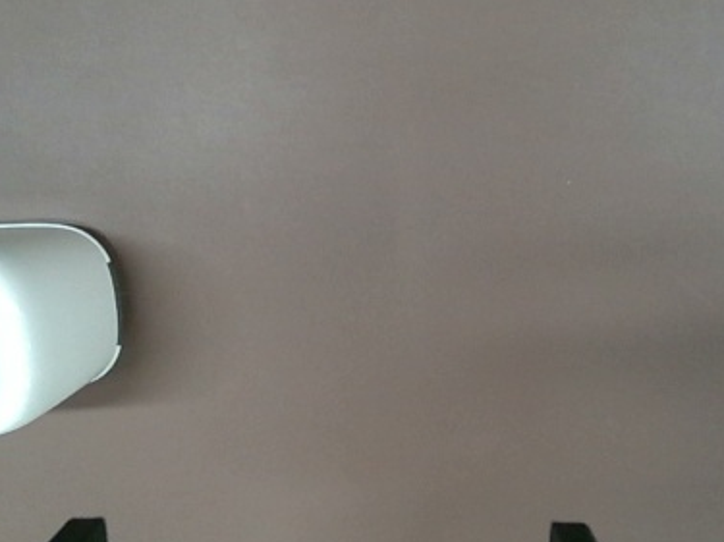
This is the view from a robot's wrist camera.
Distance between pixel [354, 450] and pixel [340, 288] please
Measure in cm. 14.1cm.
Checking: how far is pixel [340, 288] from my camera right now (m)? 0.620m.
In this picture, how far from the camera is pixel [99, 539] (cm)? 14.7cm.
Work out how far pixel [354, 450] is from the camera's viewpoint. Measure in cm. 64.0cm.
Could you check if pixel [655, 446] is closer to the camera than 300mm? No.
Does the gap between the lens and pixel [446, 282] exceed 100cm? No.
